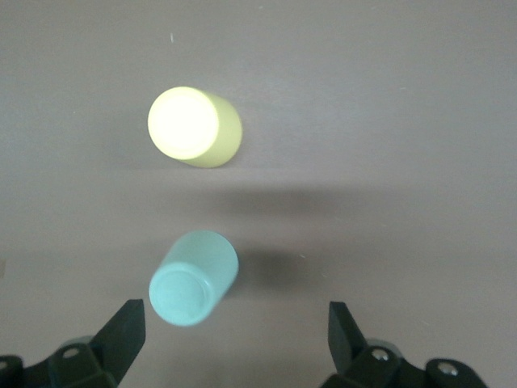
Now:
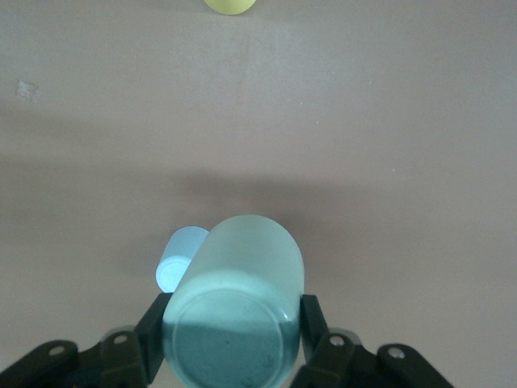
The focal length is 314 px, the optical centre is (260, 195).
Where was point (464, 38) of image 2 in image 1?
[490, 168]
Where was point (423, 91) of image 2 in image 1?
[450, 231]
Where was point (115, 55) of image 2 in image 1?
[86, 221]
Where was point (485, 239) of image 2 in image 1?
out of view
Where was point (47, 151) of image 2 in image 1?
[16, 328]
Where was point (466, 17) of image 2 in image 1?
[489, 145]
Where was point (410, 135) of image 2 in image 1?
[441, 281]
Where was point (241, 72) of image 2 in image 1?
[228, 228]
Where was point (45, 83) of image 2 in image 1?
[12, 256]
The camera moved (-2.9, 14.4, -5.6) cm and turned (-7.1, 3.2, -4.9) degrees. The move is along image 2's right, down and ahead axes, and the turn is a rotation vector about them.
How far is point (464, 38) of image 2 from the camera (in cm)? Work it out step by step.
Match in image 1: (490, 168)
Lens distortion: small
With the camera's turn undone = (490, 168) rotated by (7.1, -3.2, 4.9) degrees = (470, 149)
Disparity in y = 149 - 38 = 111 px
Pixels from centre = 149 - 195 = -46 px
Depth = (focal length * move down - pixels from centre * move ahead) / disparity = (314 * 14.4 - (-46) * (-5.6)) / 111 = (4521.6 - 257.6) / 111 = 4264 / 111 = 38.4 cm
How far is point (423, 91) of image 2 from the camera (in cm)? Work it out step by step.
Match in image 1: (450, 231)
Lens distortion: small
With the camera's turn undone = (450, 231) rotated by (7.1, -3.2, 4.9) degrees = (423, 206)
Disparity in y = 206 - 91 = 115 px
Pixels from centre = 206 - 195 = 11 px
Depth = (focal length * move down - pixels from centre * move ahead) / disparity = (314 * 14.4 - 11 * (-5.6)) / 115 = (4521.6 - (-61.6)) / 115 = 4583.2 / 115 = 39.9 cm
